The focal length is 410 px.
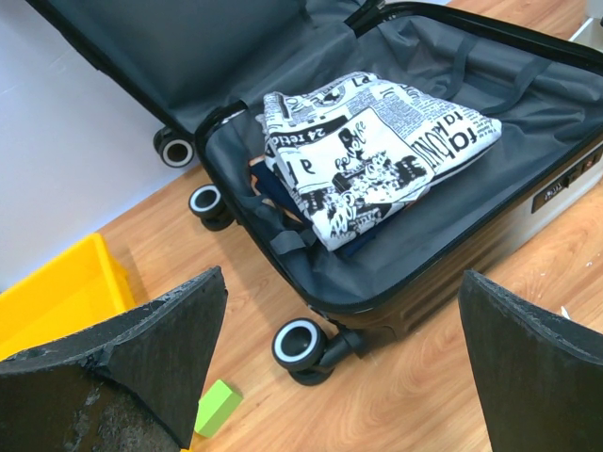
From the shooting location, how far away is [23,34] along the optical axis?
1.836 ft

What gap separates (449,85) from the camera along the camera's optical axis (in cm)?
58.2

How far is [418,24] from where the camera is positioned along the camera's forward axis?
1.991ft

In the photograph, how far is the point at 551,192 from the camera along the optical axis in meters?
0.368

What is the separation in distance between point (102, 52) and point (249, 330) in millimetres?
387

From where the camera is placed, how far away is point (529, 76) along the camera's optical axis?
466 mm

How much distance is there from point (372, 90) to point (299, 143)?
0.405ft

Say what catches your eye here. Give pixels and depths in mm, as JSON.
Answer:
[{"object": "green block", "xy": [220, 407], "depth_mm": 421}]

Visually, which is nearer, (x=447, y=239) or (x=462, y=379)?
(x=462, y=379)

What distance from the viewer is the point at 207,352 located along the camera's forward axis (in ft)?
0.433

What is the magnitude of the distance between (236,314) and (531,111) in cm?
45.0

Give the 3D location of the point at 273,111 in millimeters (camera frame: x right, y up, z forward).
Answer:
(-36, 153, 552)

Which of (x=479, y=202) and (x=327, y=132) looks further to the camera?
(x=327, y=132)

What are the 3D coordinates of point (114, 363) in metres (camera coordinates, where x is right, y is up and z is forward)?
(-0.035, -0.026, 0.079)

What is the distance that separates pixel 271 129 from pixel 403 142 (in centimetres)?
17.3

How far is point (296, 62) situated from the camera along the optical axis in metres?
0.615

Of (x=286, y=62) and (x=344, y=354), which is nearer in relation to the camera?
(x=344, y=354)

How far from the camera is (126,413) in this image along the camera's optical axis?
0.084 m
